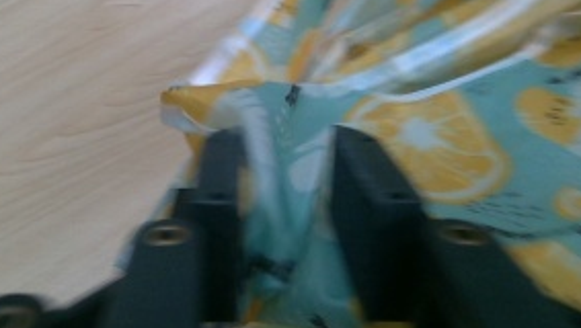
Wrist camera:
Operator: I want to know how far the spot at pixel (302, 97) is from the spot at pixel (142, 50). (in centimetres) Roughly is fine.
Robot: 14 centimeters
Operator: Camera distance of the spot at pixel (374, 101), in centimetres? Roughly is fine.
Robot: 16 centimeters
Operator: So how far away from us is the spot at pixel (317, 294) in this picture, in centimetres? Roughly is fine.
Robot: 9 centimeters
